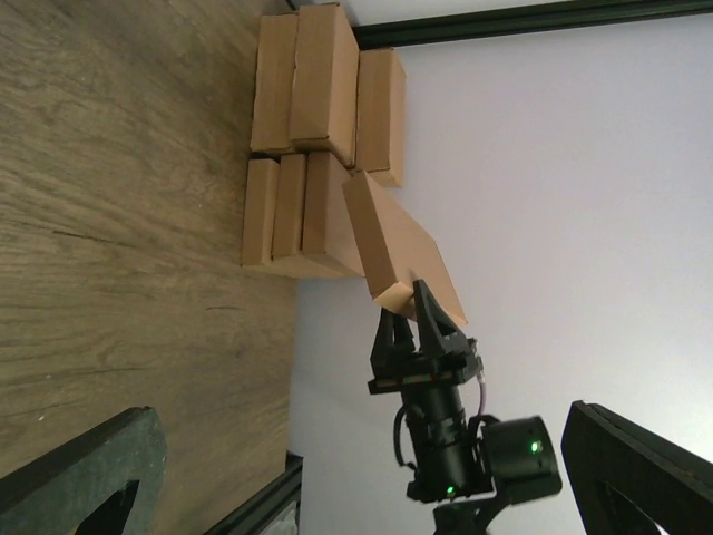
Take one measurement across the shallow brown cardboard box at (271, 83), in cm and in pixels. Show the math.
Real span: about 4.8 cm
Opposite edges: (256, 83), (292, 84)
Apparent span = sqrt((292 - 256)^2 + (84 - 83)^2) = 36 px
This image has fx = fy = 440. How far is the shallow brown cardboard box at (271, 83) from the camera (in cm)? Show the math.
Depth = focal length * real span / apparent span = 440 * 4.8 / 36 = 58.7 cm
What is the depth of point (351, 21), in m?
0.744
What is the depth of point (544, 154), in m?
0.682
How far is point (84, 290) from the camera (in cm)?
32.7
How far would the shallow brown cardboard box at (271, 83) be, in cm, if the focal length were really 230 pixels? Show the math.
Depth = focal length * real span / apparent span = 230 * 4.8 / 36 = 30.7 cm
